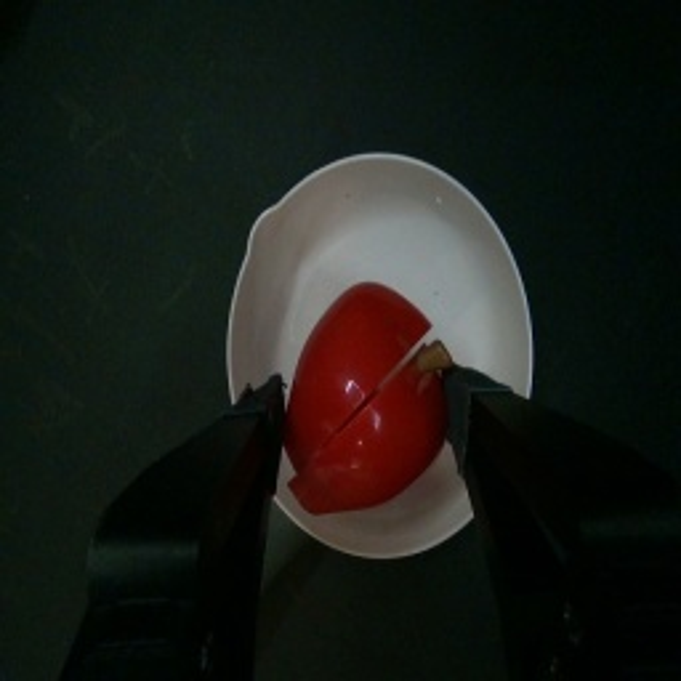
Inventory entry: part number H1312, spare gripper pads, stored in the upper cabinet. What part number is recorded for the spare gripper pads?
The recorded part number is H1312.
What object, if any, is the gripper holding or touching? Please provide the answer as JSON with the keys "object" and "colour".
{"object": "toy vegetable or fruit with a cut line", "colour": "red"}
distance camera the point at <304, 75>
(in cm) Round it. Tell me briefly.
It's 23 centimeters away.
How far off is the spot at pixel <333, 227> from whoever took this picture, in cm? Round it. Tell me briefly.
Depth: 22 centimeters.
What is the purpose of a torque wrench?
A torque wrench is used to tighten a fastener to a specified torque.
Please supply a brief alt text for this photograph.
Gripper jaws around a red toy vegetable above a white bowl
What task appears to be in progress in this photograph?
The gripper appears to be placing an item into a dish or picking it up from there.
